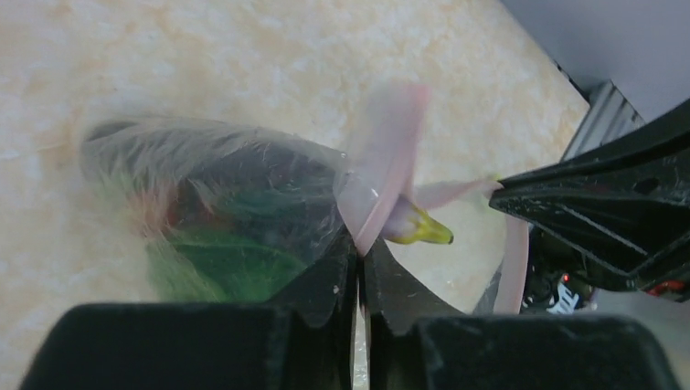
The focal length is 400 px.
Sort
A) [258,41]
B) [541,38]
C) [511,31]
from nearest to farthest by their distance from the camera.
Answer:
[258,41] < [511,31] < [541,38]

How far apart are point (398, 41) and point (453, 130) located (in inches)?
5.34

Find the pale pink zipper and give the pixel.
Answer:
(383, 163)

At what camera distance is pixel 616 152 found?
17.8cm

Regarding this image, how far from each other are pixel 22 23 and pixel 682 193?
506 mm

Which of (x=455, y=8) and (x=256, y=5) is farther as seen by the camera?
(x=455, y=8)

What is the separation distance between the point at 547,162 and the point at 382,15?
1.028 feet

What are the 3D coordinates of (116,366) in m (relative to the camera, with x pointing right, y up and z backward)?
(-0.018, -0.013, -0.031)

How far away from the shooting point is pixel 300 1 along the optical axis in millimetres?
464

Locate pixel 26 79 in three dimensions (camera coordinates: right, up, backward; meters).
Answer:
(-0.288, 0.104, -0.362)

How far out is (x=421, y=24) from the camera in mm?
519

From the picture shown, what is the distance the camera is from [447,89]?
519mm

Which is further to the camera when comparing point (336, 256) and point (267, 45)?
point (267, 45)

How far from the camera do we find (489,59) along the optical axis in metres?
0.551

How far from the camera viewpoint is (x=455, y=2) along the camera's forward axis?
54.5 centimetres

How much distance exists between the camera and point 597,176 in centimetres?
17.9

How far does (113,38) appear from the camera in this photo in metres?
0.391

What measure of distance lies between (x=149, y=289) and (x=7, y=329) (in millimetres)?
106
